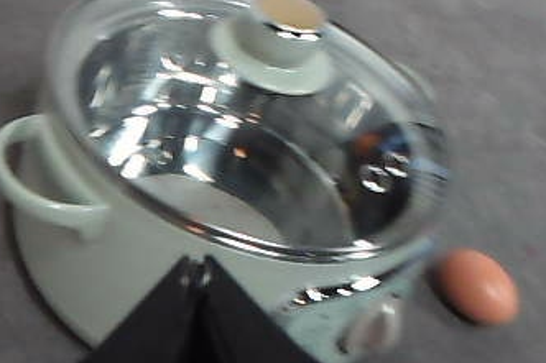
The up/down offset of the egg located at x=474, y=284 from the tool axis, in the gripper's own frame, is 21 cm down.
In the left-right direction, the handle located at x=87, y=219 is displaced from the claw by 5 cm left.
The straight-line distance between the gripper tips and the pot located at x=219, y=122 is 39 cm.
The arm's lateral step to align the jaws with the lid located at x=285, y=161 is 6 cm right.
Moving straight along its axis, the tool tip reaches the level of the handle located at x=87, y=219 after 20 cm.
